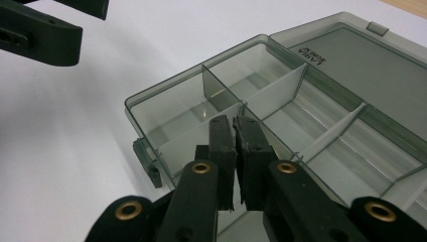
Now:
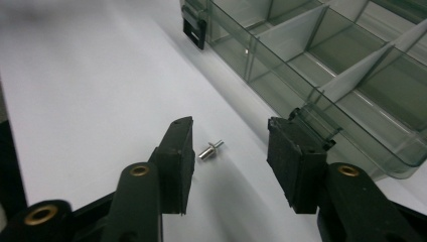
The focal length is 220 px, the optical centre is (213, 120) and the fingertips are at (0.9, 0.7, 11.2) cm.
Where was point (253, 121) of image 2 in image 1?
out of view
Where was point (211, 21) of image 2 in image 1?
[163, 167]
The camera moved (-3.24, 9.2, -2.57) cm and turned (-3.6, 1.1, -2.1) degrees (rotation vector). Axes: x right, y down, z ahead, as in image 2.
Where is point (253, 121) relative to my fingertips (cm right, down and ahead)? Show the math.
Same point in image 1: out of view, so can't triangulate
Estimated depth ≈ 14.8 cm
Right of the camera = (x − centre x) × depth / focal length = (253 − 213) × 14.8 / 220 = 2.7 cm
Down from the camera = (y − centre y) × depth / focal length = (121 − 120) × 14.8 / 220 = 0.1 cm
Offset = (right, down, depth) − fingertips = (2.7, 0.1, 14.8) − (0.9, 0.7, 11.2) = (1.8, -0.6, 3.6) cm
Between the fingers? no
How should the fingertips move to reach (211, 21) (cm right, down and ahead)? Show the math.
Same point in image 1: (163, 167)
Lens distortion: small
Corrected for the turn = (163, 167) rotated by (3.6, -1.1, 2.1) degrees = (158, 151)
Disparity in y = 151 − 21 = 130 px
Pixels from centre = 151 − 120 = 31 px
Depth = (focal length × move down − pixels from centre × move ahead) / disparity = (220 × 9.2 − 31 × (-2.57)) / 130 = (2024 − (-79.67)) / 130 = 2103.67 / 130 = 16.2 cm
Right of the camera = (x − centre x) × depth / focal length = (211 − 213) × 16.2 / 220 = -0.1 cm
Down from the camera = (y − centre y) × depth / focal length = (21 − 120) × 16.2 / 220 = -7.3 cm
Offset = (right, down, depth) − fingertips = (-0.1, -7.3, 16.2) − (0.9, 0.7, 11.2) = (-1.0, -8.0, 5.0) cm
Between the fingers? no
